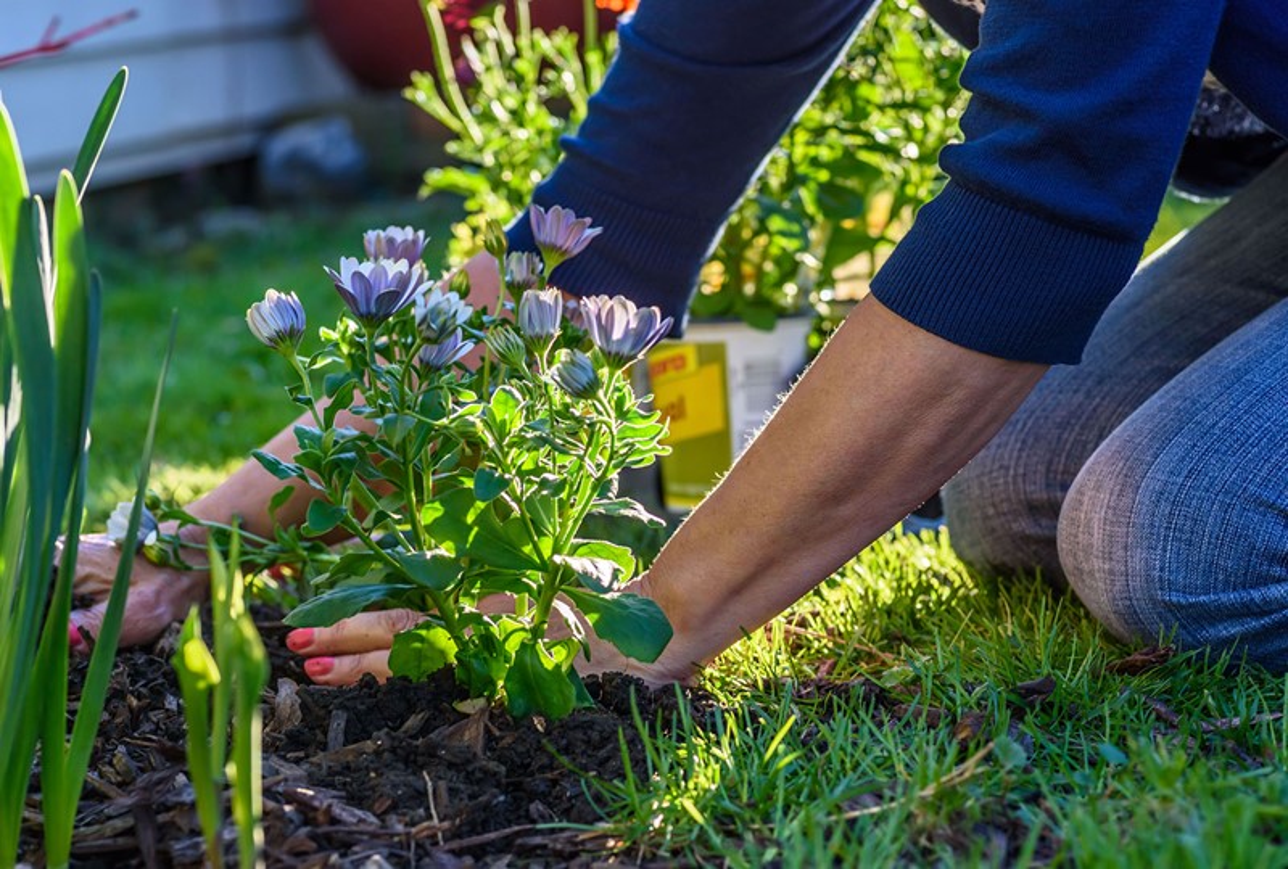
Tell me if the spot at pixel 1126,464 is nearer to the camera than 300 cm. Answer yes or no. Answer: yes
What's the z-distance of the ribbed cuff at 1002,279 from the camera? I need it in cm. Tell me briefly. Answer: Approximately 114.1 cm.
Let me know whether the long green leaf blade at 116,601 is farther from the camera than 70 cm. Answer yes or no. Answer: yes
